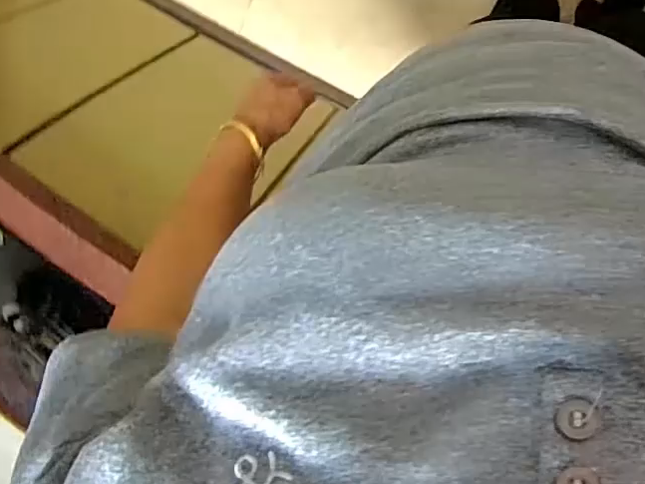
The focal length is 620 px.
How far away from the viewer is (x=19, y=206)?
0.794 meters

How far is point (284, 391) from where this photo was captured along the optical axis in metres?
0.180

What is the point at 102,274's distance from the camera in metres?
0.774

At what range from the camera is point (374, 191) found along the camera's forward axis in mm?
211

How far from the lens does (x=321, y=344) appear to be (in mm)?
185

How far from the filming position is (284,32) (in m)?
1.400

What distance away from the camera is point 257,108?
57.3 cm

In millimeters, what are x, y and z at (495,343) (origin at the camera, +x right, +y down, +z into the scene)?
(49, 30, 173)

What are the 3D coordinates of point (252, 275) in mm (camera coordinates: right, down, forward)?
(-24, 12, 210)

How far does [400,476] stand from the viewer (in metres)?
0.153

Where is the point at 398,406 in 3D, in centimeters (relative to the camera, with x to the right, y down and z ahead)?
(1.9, 4.7, 17.0)

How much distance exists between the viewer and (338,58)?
138.1 centimetres
